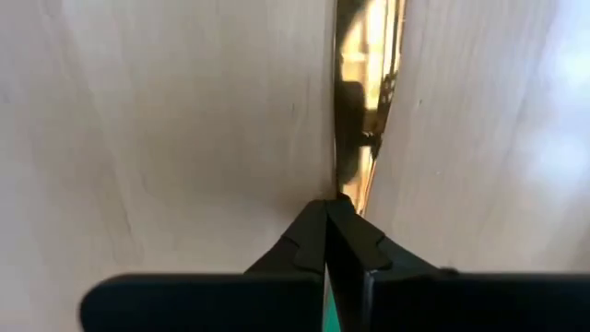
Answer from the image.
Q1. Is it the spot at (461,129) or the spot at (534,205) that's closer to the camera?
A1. The spot at (461,129)

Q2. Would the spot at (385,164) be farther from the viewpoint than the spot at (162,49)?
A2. Yes

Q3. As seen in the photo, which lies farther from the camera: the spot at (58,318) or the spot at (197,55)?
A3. The spot at (58,318)

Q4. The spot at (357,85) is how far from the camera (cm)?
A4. 8 cm

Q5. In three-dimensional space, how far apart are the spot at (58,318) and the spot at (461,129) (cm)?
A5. 15 cm

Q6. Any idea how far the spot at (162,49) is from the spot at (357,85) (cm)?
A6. 5 cm

